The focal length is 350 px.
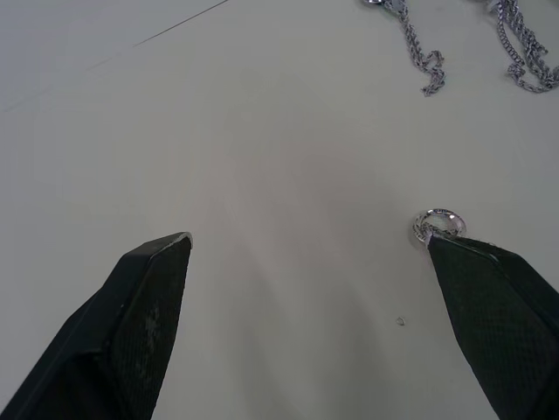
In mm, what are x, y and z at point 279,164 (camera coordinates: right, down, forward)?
(0, -22, 177)

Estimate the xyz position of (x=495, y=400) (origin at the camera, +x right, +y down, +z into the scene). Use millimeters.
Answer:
(44, 40, 70)

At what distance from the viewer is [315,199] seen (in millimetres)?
165

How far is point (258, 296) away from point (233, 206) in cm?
4.7

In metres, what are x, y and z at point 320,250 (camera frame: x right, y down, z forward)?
(0.018, 0.019, 0.154)

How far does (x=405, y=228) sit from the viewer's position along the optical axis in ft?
0.495

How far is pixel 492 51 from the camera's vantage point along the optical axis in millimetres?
186

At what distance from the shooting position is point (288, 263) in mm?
154

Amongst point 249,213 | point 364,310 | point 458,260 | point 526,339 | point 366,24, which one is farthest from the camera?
point 366,24

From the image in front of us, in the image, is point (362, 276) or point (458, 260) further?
point (362, 276)

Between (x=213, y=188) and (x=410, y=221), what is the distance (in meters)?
0.097

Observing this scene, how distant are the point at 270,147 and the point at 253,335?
9.4cm

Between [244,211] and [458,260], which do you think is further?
[244,211]

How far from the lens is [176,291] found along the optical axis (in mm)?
87

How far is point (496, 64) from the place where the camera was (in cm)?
18.2

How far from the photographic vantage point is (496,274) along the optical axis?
0.070 metres

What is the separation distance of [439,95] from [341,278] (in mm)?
111

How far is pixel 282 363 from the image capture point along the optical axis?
13.6 cm

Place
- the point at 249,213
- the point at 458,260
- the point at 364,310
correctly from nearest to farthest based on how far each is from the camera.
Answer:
the point at 458,260
the point at 364,310
the point at 249,213

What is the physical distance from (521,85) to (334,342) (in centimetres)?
15.8

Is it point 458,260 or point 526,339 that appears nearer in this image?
point 526,339

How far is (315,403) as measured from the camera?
129 millimetres

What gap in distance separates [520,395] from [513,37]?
197 mm
